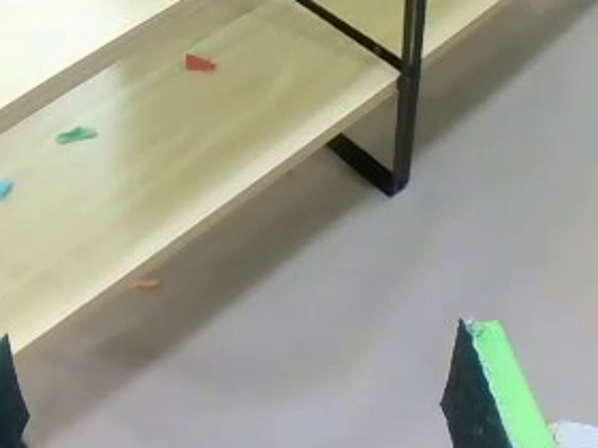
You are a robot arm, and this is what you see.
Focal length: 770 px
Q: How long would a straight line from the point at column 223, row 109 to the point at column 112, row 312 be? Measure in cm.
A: 21.3 cm
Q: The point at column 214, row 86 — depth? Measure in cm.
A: 58.6 cm
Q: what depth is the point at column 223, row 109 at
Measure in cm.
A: 57.3 cm
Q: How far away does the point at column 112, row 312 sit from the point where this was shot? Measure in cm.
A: 65.9 cm
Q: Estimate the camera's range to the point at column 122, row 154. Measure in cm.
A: 55.2 cm
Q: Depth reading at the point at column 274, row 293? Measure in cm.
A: 66.5 cm
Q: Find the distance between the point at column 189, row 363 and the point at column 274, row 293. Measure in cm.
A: 9.5 cm
